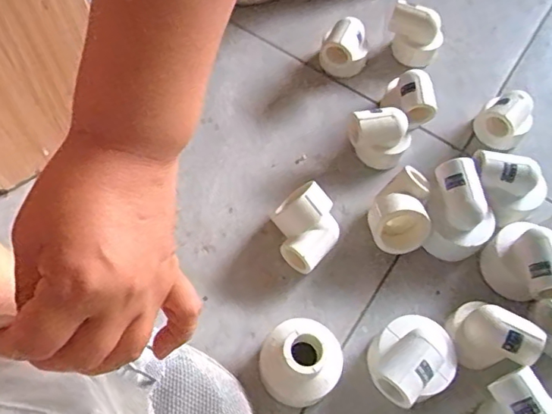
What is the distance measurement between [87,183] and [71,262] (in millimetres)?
35

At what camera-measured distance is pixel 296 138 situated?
55.4cm

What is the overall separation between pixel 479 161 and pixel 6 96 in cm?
42.2

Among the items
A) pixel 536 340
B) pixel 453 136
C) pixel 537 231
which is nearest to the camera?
pixel 536 340

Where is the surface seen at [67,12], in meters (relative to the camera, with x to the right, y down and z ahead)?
(-0.168, -0.157, 0.428)

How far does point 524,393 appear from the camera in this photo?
1.309ft

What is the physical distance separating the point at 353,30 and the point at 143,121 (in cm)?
38.0

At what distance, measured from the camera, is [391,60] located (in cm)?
61.7

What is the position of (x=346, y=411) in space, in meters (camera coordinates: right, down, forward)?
(0.058, 0.168, 0.438)

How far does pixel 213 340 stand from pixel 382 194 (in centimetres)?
20.0

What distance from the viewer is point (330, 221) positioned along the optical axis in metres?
0.479

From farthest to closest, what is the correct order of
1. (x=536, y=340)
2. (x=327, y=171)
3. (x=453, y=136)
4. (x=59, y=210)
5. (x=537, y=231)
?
1. (x=453, y=136)
2. (x=327, y=171)
3. (x=537, y=231)
4. (x=536, y=340)
5. (x=59, y=210)

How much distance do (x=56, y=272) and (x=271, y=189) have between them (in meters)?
0.315

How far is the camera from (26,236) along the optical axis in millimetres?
248

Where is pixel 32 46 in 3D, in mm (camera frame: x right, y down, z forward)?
(-195, -129, 427)

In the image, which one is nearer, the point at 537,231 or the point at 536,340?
the point at 536,340

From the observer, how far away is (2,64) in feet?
1.376

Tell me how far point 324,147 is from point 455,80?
20.0 cm

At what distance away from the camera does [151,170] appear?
9.97 inches

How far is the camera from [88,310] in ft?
0.765

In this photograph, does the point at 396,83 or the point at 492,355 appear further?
the point at 396,83

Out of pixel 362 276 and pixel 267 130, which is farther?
pixel 267 130

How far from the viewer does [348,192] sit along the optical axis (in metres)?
0.530
